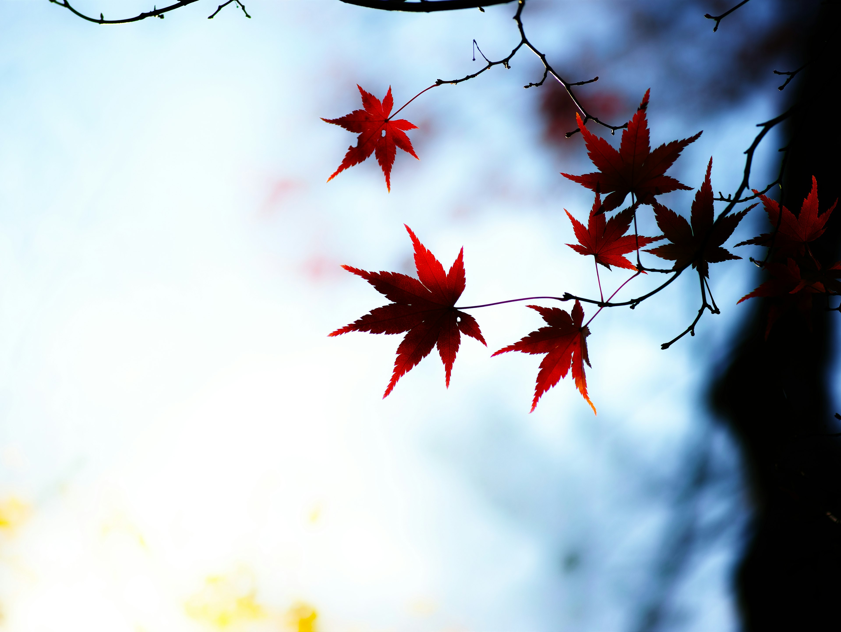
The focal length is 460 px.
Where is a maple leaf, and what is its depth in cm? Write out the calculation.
Location: (420, 311)
Opposite edges: (384, 397), (411, 229)
Size in the image = √((411 - 384)² + (397 - 229)²) = 170 px
Actual size ≈ 6.6 cm
Depth = focal length · actual size / size in the image = 460 · 6.6 / 170 = 17.9 cm
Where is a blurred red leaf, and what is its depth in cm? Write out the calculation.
Location: (792, 224)
Opposite edges: (737, 245), (837, 201)
Size in the image = √((837 - 737)² + (245 - 201)²) = 109 px
Actual size ≈ 4.4 cm
Depth = focal length · actual size / size in the image = 460 · 4.4 / 109 = 18.6 cm
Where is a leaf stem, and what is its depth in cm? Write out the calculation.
Location: (509, 301)
Opposite edges: (452, 308), (568, 299)
Size in the image = √((568 - 452)² + (308 - 299)²) = 116 px
Actual size ≈ 4.2 cm
Depth = focal length · actual size / size in the image = 460 · 4.2 / 116 = 16.7 cm
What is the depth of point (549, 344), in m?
0.175
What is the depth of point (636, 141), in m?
0.164
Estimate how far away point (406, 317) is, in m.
0.177
